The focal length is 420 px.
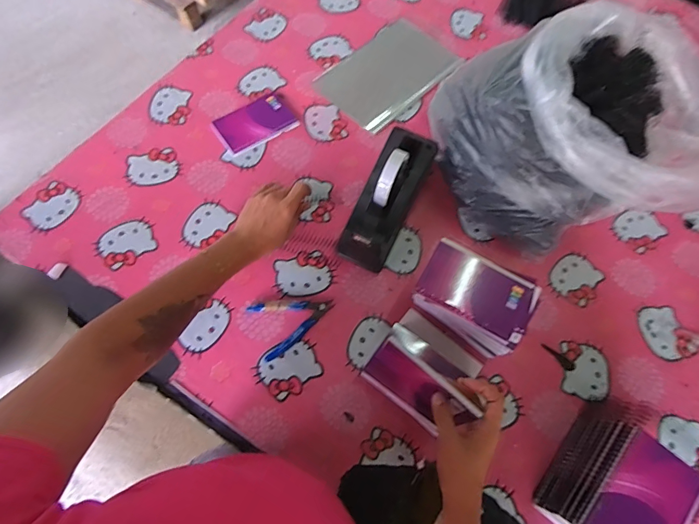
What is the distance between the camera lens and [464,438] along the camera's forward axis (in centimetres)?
46.9

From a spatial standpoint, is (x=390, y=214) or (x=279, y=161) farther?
(x=279, y=161)

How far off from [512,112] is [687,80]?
288 mm

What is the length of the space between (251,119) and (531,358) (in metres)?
0.615

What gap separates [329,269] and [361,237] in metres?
0.099

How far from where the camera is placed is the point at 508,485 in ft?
1.824

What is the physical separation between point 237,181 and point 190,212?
9.3cm

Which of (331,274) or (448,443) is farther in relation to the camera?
(331,274)

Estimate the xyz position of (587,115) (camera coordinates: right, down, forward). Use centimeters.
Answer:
(30.3, -18.6, 53.2)

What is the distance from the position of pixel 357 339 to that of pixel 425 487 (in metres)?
0.212

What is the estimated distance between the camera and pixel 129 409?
1.418m

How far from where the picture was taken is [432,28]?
870 millimetres

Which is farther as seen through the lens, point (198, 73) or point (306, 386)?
point (198, 73)

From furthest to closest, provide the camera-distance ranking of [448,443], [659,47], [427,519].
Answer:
[659,47] → [427,519] → [448,443]

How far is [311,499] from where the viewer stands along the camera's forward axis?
449mm

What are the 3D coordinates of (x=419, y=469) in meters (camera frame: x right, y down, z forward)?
(0.093, 0.275, 0.556)

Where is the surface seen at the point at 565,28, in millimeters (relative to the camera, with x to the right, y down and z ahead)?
(288, -311, 556)

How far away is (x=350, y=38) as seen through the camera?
842 mm

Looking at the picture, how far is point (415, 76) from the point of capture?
2.593 feet

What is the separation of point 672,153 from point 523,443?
1.517 feet

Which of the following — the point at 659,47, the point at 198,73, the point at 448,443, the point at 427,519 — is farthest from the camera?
the point at 198,73

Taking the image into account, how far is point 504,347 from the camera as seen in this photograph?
51.9cm

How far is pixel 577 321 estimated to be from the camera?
0.643 meters
